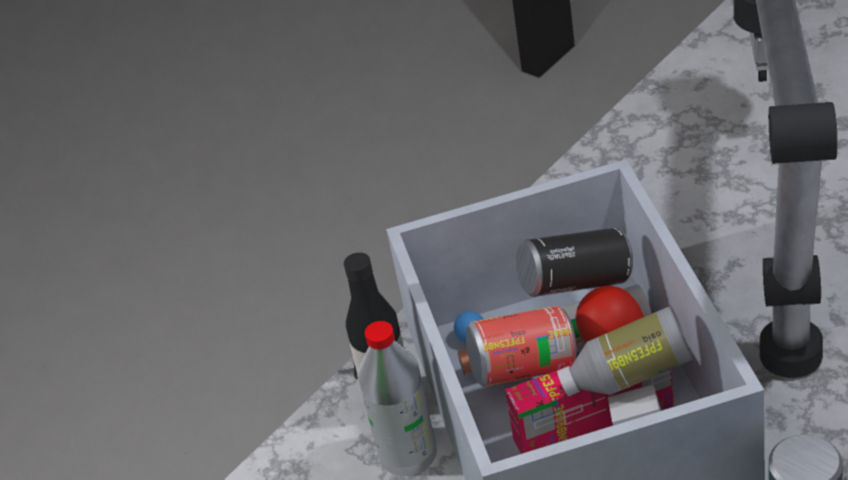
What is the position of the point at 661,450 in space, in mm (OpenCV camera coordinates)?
(244, 216, 1655)

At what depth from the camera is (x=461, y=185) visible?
3237 mm

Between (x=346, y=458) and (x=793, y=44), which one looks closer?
(x=793, y=44)

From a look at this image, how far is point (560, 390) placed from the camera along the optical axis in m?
1.78

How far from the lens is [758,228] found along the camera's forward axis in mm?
2057

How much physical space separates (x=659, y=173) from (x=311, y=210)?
3.981ft

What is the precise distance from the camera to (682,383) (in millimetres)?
1880

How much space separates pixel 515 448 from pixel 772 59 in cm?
52.8

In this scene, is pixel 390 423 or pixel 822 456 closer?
pixel 822 456

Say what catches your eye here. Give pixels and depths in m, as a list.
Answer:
- can (574, 262): 1.827 m

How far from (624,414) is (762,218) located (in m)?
0.45

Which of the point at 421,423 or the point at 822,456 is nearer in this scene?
the point at 822,456

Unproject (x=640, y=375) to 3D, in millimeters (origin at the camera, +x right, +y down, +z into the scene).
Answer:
(232, 145, 1732)

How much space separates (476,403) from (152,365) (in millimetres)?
1223

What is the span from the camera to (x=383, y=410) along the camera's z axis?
1.77 m

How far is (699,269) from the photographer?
2.02 m

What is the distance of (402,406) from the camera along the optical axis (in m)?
1.77

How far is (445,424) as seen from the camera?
1875 mm
